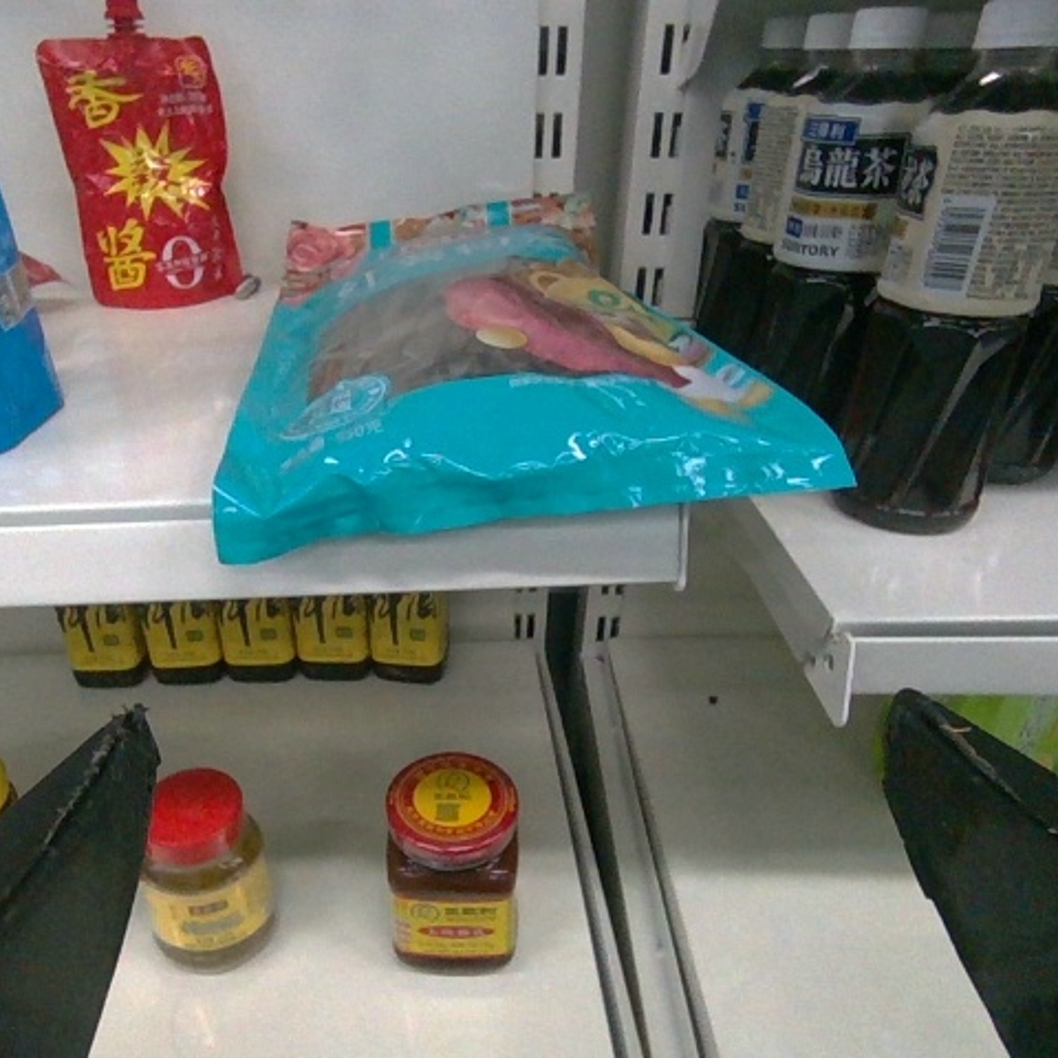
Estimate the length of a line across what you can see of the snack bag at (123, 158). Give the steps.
Real size ≈ 9.5 cm
Endpoints: (68, 172), (225, 135)
Size in pixels = √((225 - 68)² + (172 - 135)²) = 161 px
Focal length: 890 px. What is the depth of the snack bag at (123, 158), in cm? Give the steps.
Depth = focal length · real size / size in pixels = 890 · 9.5 / 161 = 52.5 cm
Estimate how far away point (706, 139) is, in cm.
57.8
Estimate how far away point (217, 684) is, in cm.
72.6
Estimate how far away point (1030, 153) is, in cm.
32.2
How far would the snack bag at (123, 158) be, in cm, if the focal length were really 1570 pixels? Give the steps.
Depth = focal length · real size / size in pixels = 1570 · 9.5 / 161 = 92.6 cm
